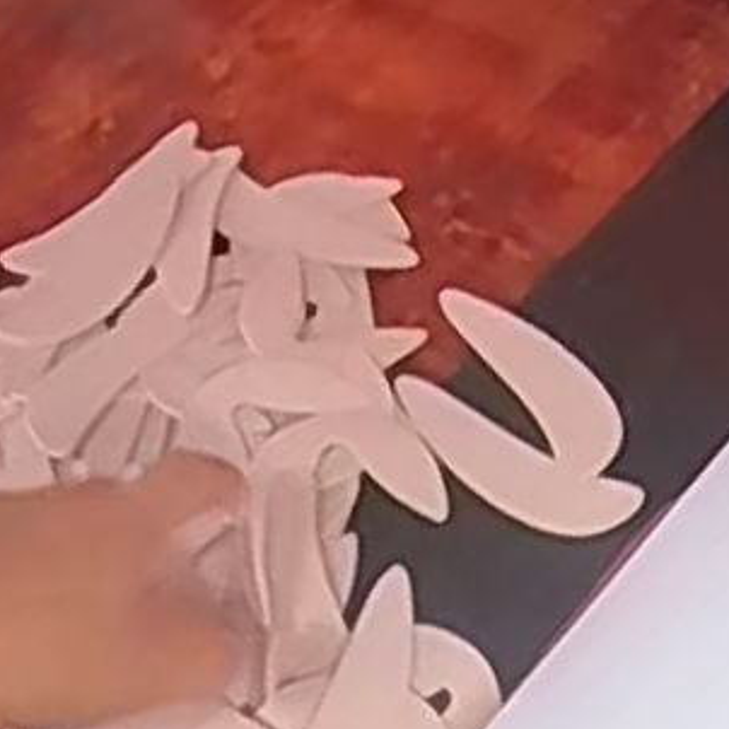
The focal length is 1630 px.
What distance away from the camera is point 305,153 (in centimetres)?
70.6

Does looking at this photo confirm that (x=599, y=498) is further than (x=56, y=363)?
No

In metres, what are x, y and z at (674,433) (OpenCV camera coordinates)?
(0.109, 0.024, 0.572)

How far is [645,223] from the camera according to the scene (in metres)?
0.64

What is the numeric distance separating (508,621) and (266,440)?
0.12 metres

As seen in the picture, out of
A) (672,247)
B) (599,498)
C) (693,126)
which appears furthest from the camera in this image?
(693,126)

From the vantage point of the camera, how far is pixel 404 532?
1.877ft

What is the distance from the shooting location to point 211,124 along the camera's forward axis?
735mm

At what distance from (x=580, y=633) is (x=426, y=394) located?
137 millimetres

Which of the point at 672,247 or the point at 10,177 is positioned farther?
the point at 10,177

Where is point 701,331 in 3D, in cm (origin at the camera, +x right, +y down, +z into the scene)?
(12.2, -1.2, 59.1)

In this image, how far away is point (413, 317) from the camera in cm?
64.2

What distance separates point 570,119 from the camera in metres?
0.71

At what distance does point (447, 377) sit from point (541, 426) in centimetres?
4.7

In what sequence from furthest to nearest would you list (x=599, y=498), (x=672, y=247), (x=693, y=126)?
(x=693, y=126) → (x=672, y=247) → (x=599, y=498)

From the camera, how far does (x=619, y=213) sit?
2.148 ft

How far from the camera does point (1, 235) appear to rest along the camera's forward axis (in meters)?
0.71

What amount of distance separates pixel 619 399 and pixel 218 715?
0.19 m

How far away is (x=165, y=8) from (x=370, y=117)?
0.14 meters

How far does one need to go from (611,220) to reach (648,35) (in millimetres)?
119

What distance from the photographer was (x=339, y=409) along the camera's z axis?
0.61m

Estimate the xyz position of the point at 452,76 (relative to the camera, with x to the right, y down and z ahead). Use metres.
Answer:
(0.040, -0.126, 0.738)

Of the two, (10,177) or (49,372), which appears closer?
(49,372)
